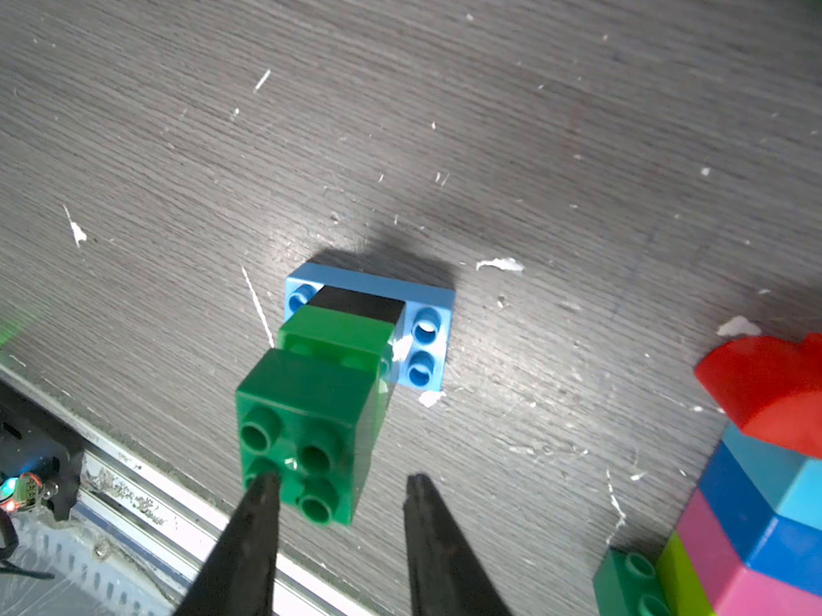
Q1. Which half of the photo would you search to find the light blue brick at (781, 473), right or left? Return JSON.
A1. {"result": "right"}

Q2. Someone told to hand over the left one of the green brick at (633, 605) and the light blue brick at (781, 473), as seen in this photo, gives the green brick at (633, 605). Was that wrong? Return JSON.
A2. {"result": "no"}

